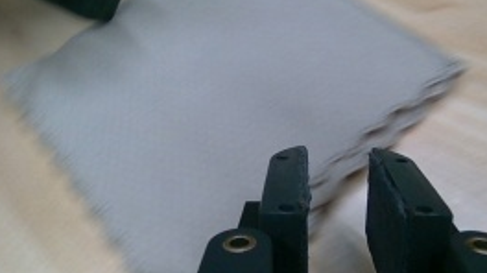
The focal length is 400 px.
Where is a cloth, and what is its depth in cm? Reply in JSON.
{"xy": [220, 106], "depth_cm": 14.8}
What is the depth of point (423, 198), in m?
0.077
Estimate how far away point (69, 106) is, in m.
0.156
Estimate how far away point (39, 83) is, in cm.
16.4
